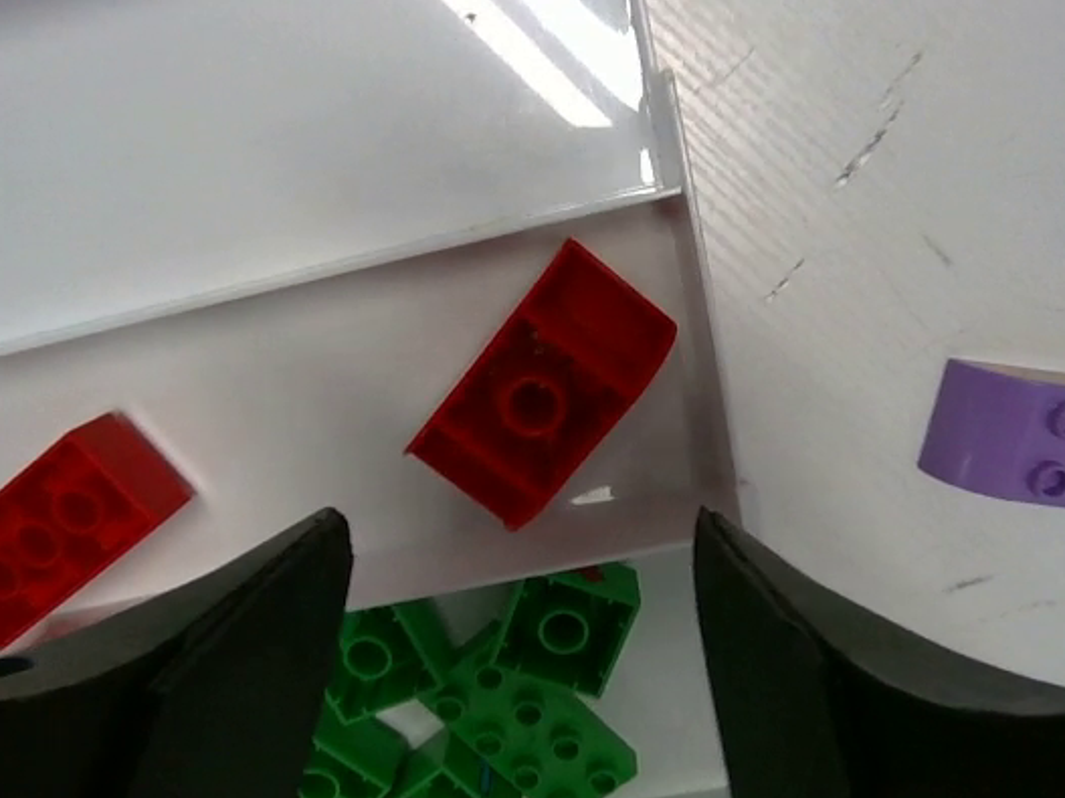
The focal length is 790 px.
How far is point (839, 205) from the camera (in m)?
0.20
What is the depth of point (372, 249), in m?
0.20
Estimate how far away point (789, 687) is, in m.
0.09
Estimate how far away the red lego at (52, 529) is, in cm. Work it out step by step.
Real span ≈ 3.1 cm
Endpoints: (12, 481), (93, 577)
Apparent span = √((93 − 12)² + (577 − 481)²) = 126 px
Distance = focal length × real span ÷ apparent span = 790 × 3.1 ÷ 126 = 19.4 cm
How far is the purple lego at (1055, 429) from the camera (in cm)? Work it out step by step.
Real span ≈ 3.3 cm
Endpoints: (1044, 505), (1063, 375)
Apparent span = √((1063 − 1044)² + (505 − 375)²) = 131 px
Distance = focal length × real span ÷ apparent span = 790 × 3.3 ÷ 131 = 19.9 cm
